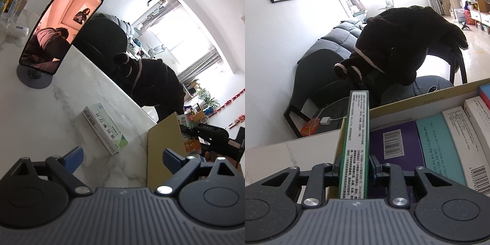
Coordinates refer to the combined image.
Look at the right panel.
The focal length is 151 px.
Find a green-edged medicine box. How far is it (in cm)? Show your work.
Pixel: (355, 144)
Endpoints: (343, 144), (369, 145)
Apparent size = √((369 - 343)² + (145 - 144)²) = 26 px
Actual size ≈ 1.9 cm
Distance from the camera = focal length · actual size / apparent size = 151 · 1.9 / 26 = 11.0 cm
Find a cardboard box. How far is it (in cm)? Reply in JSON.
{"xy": [431, 102], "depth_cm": 17.0}
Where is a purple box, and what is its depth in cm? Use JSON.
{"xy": [395, 142], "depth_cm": 17.9}
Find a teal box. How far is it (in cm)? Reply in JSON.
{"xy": [437, 142], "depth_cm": 15.6}
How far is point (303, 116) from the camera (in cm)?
104.6
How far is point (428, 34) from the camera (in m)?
0.581
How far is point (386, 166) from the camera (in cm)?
9.5
